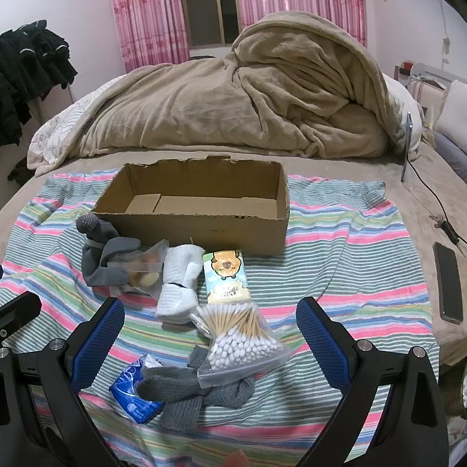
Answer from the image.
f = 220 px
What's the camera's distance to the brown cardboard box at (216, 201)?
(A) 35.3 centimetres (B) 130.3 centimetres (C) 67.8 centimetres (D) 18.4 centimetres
(A)

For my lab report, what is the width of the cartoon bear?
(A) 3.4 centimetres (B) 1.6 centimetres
(A)

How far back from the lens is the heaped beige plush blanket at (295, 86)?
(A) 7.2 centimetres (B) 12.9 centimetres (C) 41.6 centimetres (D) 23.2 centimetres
(C)

